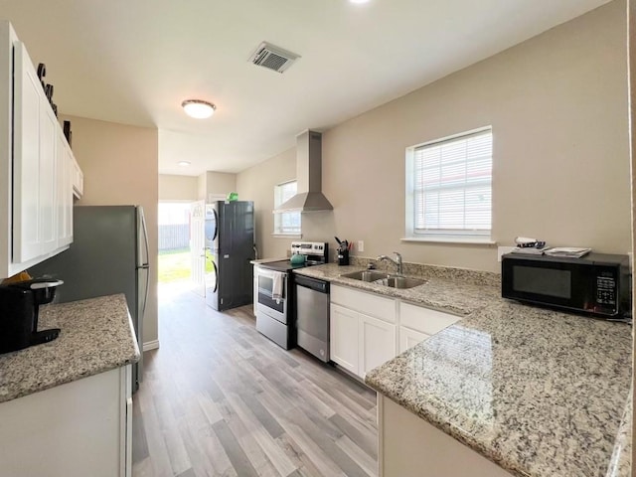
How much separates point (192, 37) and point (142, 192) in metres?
2.09

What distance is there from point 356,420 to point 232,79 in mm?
2837

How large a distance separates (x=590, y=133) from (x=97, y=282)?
3640 millimetres

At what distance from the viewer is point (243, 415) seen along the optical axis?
6.62 feet

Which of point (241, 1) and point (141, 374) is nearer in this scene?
point (241, 1)

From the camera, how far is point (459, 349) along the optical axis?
3.41 ft

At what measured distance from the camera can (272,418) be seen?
199 centimetres

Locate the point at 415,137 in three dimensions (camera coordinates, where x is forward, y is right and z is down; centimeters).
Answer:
(252, 91, -94)

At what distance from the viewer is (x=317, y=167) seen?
3.55 m

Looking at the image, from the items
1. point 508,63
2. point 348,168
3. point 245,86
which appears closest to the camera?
point 508,63

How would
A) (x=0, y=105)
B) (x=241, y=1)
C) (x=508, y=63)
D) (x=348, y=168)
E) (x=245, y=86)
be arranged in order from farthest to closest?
(x=348, y=168)
(x=245, y=86)
(x=508, y=63)
(x=241, y=1)
(x=0, y=105)

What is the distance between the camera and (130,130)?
125 inches

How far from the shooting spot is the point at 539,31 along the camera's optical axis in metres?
1.75

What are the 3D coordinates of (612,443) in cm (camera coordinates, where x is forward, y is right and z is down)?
(57, 62, 43)

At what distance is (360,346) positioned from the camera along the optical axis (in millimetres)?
2311

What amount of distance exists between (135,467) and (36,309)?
109cm

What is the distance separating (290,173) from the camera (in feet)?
14.5

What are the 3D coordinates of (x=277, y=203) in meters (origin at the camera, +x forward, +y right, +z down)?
(4.82, -0.72, -0.63)

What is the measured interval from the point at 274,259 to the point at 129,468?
9.70 ft

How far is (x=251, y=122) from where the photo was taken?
3219mm

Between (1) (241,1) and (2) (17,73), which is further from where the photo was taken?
(1) (241,1)

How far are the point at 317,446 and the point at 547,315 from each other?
5.08 ft

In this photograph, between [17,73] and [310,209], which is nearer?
[17,73]
